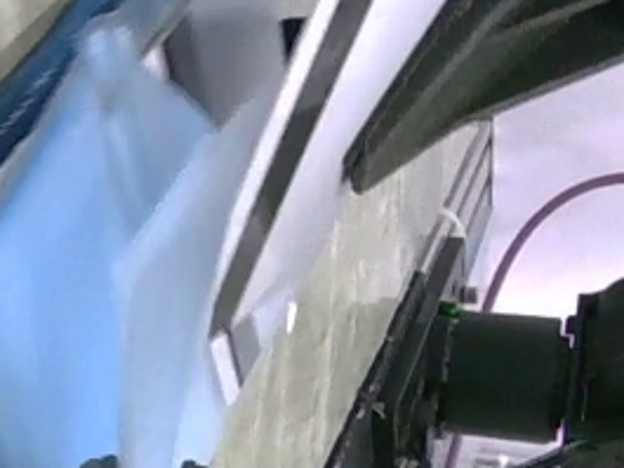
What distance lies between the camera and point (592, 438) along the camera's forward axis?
46.4 centimetres

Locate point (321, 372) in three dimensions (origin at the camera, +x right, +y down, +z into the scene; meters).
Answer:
(0.002, 0.047, 0.342)

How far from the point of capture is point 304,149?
0.19m

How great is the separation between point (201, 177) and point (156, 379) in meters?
0.04

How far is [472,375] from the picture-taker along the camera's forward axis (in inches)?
19.28

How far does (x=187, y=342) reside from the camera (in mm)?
189

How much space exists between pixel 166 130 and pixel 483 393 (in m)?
0.34

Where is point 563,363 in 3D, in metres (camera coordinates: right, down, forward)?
(0.115, 0.061, 0.485)

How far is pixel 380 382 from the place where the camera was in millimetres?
431

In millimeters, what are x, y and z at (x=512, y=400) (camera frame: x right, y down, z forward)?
(92, 79, 484)

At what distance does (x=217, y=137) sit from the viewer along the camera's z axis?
0.635 ft

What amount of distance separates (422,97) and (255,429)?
111 mm

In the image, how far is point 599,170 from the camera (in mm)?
752

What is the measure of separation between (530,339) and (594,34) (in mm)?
275

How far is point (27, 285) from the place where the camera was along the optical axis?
0.13 metres

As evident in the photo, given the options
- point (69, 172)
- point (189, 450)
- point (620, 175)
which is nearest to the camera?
point (69, 172)

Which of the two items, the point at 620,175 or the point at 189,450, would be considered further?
the point at 620,175

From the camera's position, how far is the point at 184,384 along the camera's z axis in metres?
0.19

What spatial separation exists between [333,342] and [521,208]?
45.5 cm

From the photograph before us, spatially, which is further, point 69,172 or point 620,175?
point 620,175

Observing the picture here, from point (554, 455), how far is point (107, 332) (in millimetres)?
373

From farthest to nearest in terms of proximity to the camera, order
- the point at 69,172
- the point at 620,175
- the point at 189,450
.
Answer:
the point at 620,175, the point at 189,450, the point at 69,172
